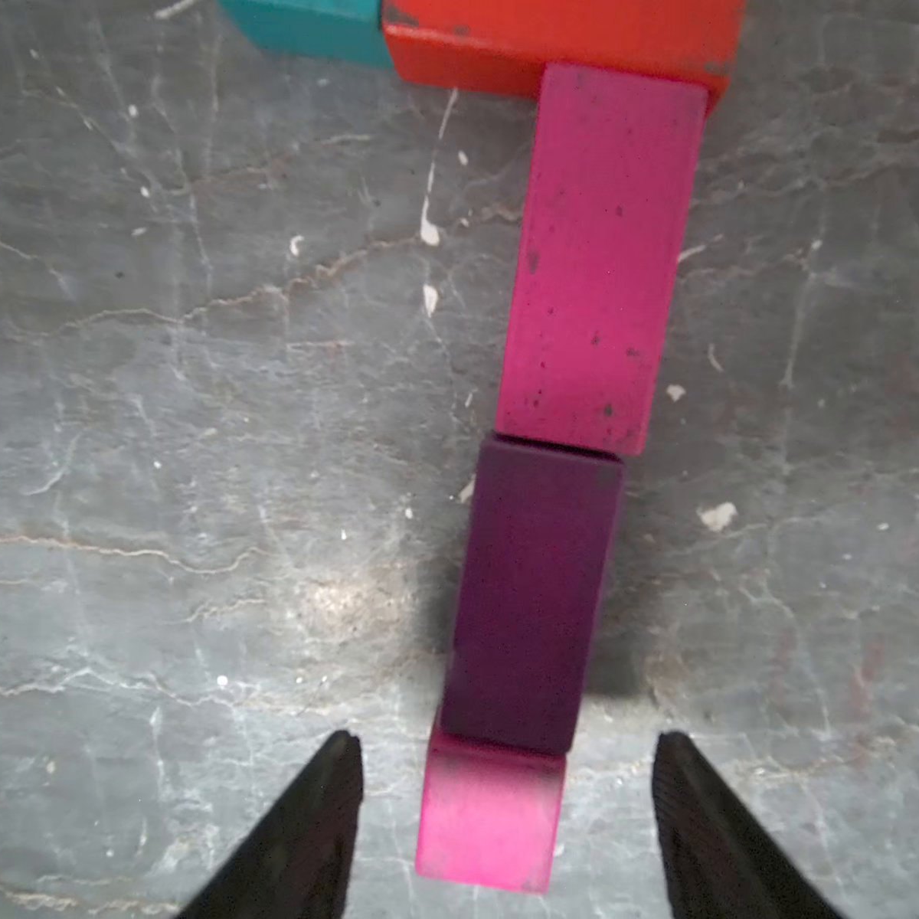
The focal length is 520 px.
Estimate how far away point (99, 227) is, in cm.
10.9
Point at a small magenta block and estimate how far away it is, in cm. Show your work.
Location: (492, 819)
Endpoints: (421, 802), (559, 823)
Span in pixels = √((559 - 421)² + (823 - 802)²) = 140 px
Physical span ≈ 2.9 cm
Distance from the camera = focal length · physical span / span in pixels = 520 · 2.9 / 140 = 10.8 cm
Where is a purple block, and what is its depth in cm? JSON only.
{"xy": [535, 605], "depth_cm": 10.3}
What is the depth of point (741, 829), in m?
0.069
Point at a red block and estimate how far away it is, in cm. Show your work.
Location: (562, 40)
Endpoints: (392, 56), (734, 56)
Span in pixels = 734 - 392 = 342 px
Physical span ≈ 5.9 cm
Distance from the camera = focal length · physical span / span in pixels = 520 · 5.9 / 342 = 9.0 cm
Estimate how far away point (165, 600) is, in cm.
12.3
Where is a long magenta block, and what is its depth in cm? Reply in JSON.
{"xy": [601, 255], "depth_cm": 9.2}
